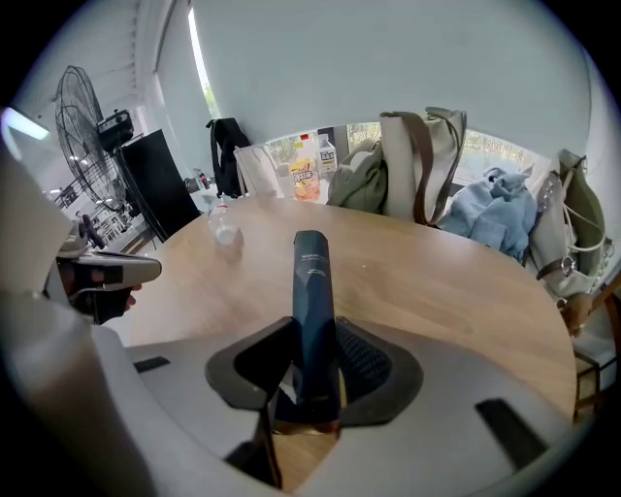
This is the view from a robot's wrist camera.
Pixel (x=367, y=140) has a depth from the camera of 39.6 cm.
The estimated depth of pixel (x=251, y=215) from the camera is 37.4 cm.
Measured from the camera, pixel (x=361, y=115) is 35.9 cm away.
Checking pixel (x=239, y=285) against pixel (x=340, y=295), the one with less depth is pixel (x=340, y=295).
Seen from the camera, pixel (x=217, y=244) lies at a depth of 30.1 cm.
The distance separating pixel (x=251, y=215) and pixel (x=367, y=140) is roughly 42.9 cm.
